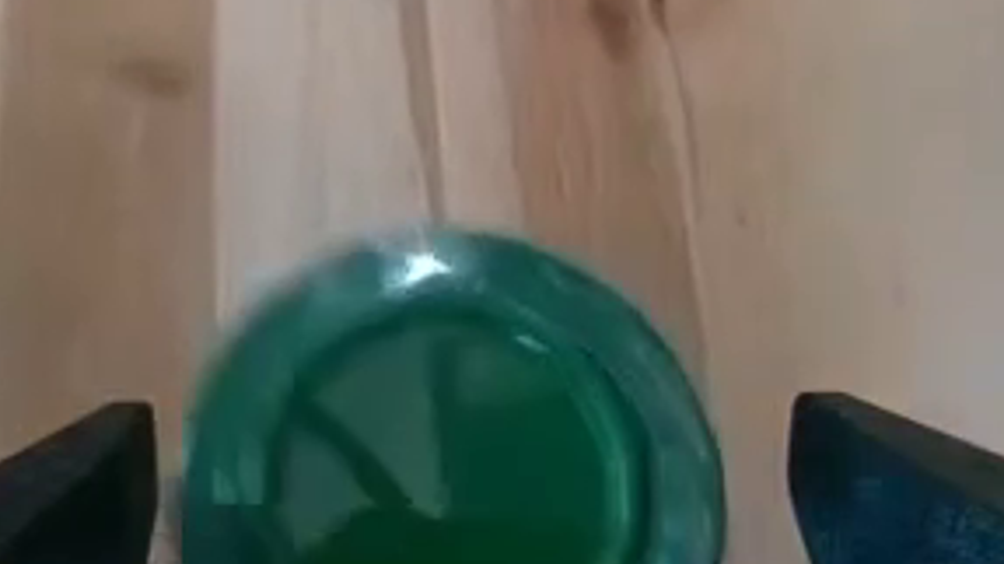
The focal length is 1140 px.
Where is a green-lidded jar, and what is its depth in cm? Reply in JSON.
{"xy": [456, 485], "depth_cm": 9.1}
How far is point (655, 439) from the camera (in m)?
0.091
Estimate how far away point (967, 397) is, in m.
0.197
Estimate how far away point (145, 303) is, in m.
0.212
